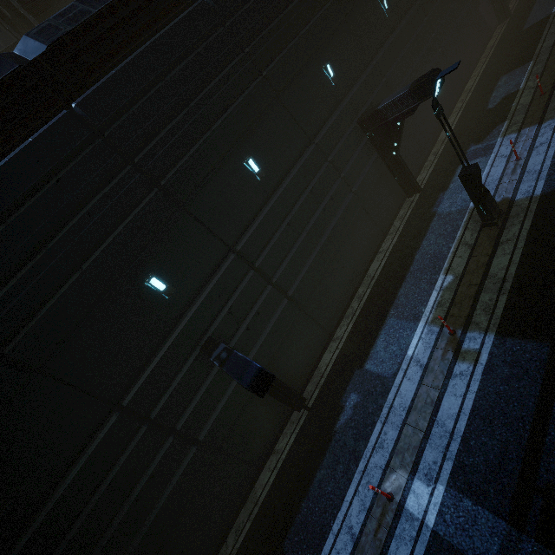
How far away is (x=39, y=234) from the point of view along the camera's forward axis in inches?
279

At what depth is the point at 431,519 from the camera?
6.42 meters

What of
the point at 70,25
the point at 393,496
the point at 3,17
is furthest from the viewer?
the point at 3,17

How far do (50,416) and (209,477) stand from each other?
5.41 m

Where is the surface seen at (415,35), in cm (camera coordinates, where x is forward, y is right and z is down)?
(1530, 762, -1336)

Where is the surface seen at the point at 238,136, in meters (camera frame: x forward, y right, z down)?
(9.93, -1.41, -5.04)

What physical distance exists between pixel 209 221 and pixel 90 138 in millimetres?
3914

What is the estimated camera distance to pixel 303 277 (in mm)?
11422

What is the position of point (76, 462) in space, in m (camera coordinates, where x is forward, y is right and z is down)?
(7.76, -5.61, 5.18)

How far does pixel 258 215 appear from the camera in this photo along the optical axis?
35.0 feet

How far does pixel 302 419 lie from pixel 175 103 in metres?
11.9

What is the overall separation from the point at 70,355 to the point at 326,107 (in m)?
13.3

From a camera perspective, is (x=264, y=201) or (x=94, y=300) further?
(x=264, y=201)

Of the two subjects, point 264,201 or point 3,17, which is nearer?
point 264,201

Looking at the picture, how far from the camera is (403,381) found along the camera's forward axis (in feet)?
29.1

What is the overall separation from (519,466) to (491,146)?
13.2 m

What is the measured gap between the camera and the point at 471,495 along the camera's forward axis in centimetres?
621

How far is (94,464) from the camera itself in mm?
7746

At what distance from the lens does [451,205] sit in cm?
1230

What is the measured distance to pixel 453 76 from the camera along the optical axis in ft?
58.0

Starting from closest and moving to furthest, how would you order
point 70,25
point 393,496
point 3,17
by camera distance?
point 393,496
point 70,25
point 3,17

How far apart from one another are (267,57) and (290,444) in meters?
14.6

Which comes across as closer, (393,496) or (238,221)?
(393,496)
